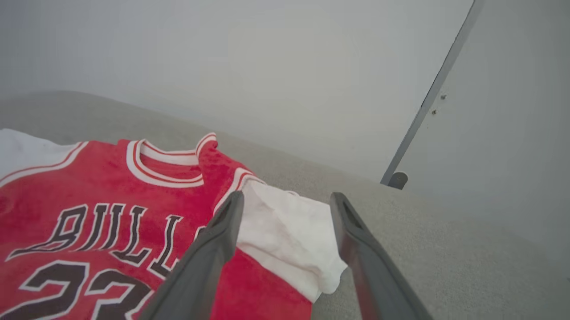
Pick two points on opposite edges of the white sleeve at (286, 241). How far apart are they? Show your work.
Real span ≈ 7.6 cm
Endpoints: (267, 268), (316, 201)
Span in pixels = √((316 − 267)² + (268 − 201)²) = 83 px
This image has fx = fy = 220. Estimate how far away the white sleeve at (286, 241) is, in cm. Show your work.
Depth = focal length × real span ÷ span in pixels = 220 × 7.6 ÷ 83 = 20.1 cm
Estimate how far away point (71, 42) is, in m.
0.710
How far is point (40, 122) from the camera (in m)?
0.339
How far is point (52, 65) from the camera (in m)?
0.805
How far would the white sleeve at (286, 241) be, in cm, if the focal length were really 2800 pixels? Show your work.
Depth = focal length × real span ÷ span in pixels = 2800 × 7.6 ÷ 83 = 256.4 cm
